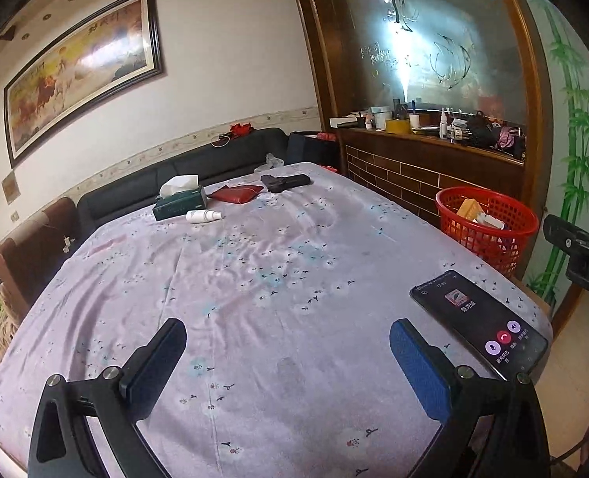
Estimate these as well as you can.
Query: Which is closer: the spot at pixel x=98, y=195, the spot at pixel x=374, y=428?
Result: the spot at pixel x=374, y=428
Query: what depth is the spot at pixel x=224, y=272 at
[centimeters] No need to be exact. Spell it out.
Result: thirty-four centimetres
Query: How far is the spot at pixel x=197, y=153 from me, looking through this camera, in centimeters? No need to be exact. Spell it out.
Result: one hundred fifty-four centimetres
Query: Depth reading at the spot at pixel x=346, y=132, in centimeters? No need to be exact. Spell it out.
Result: one hundred twenty-eight centimetres
